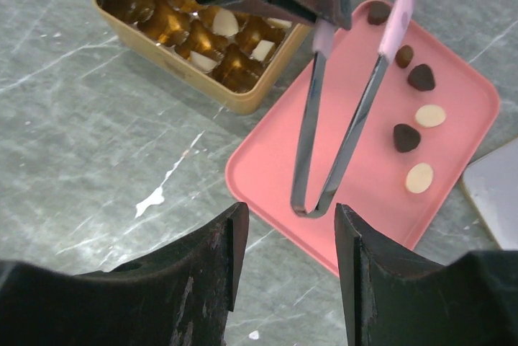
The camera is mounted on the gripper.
Q1. Can the hand, opened 2 cm, get around the dark chocolate near (421, 81)?
A1. no

Q2. Is the tweezers near (398, 21) nearer the camera than the dark chocolate near (421, 81), or is it the reverse?
A2. the tweezers

